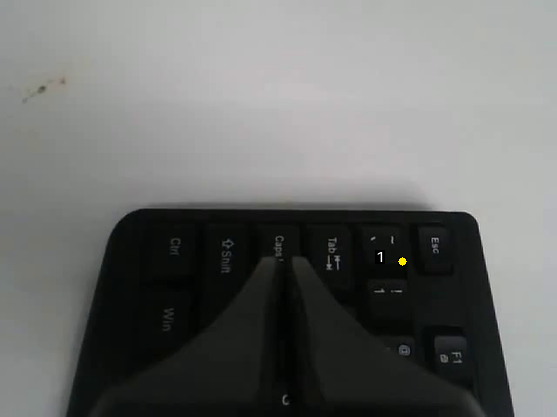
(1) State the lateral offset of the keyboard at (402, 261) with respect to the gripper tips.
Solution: Right 0.043 meters
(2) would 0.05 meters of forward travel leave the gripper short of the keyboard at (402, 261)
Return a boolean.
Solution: False
